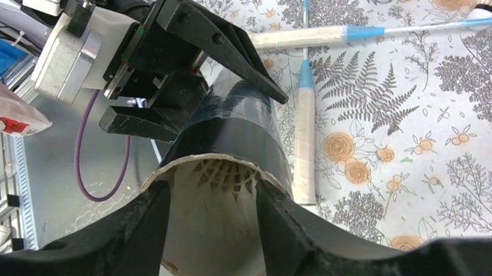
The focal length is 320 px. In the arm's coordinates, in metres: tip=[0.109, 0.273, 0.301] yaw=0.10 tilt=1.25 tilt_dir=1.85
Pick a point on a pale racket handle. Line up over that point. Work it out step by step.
Pale racket handle: at (304, 189)
Going straight down, the gripper lands at: (240, 196)
Gap right in the image: about -0.020 m (measured in the arm's xy plane; from this camera angle, the point appears right of the landing spot)
Gap up in the image: about 0.047 m
Image right, in the arm's axes = (cos(yaw), sin(yaw)) = (cos(0.10), sin(0.10)) = (0.995, 0.100)
Image up, in the arm's axes = (-sin(yaw), cos(yaw)) = (-0.100, 0.995)
Move = gap right * image right + gap up * image up = -0.020 * (0.995, 0.100) + 0.047 * (-0.100, 0.995) = (-0.025, 0.045) m
New position = tip + move = (0.109, 0.273) + (-0.025, 0.045) = (0.084, 0.318) m
Length of the move = sqrt((-0.025)^2 + 0.045^2) = 0.051 m
Lined up to begin with (within 0.02 m)? 0.051 >= 0.02, so no
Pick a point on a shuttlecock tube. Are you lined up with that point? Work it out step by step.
Shuttlecock tube: at (226, 154)
Going straight down, the gripper lands at: (240, 196)
Gap right in the image: about 0.021 m (measured in the arm's xy plane; from this camera angle, the point appears left of the landing spot)
Gap up in the image: about 0.006 m
Image right, in the arm's axes = (cos(yaw), sin(yaw)) = (cos(0.10), sin(0.10)) = (0.995, 0.100)
Image up, in the arm's axes = (-sin(yaw), cos(yaw)) = (-0.100, 0.995)
Move = gap right * image right + gap up * image up = 0.021 * (0.995, 0.100) + 0.006 * (-0.100, 0.995) = (0.020, 0.008) m
New position = tip + move = (0.109, 0.273) + (0.020, 0.008) = (0.129, 0.281) m
Length of the move = sqrt(0.020^2 + 0.008^2) = 0.022 m
Lined up (within 0.02 m)? 0.022 >= 0.02, so no
